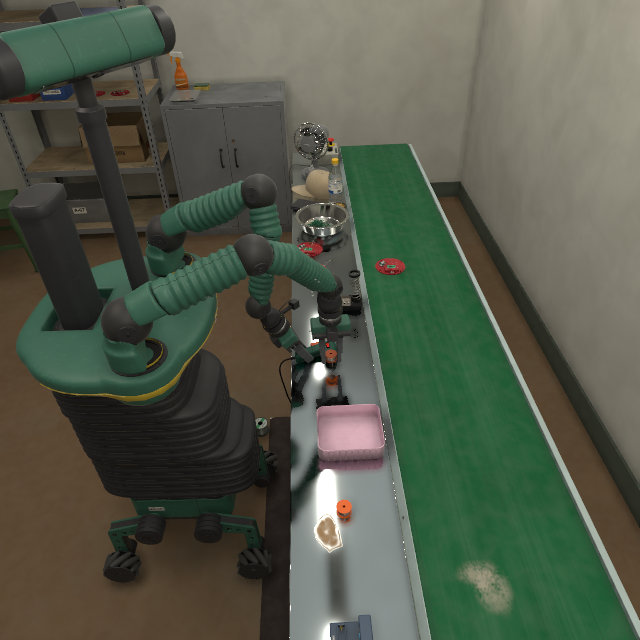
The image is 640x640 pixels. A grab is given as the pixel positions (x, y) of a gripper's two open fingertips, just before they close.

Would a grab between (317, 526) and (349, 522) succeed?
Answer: No

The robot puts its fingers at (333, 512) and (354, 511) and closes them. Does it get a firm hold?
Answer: Yes

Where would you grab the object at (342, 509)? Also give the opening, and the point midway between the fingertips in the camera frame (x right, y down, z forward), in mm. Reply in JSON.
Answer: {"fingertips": [[332, 510], [355, 511]], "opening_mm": 54, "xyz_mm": [56, 447, 1241]}

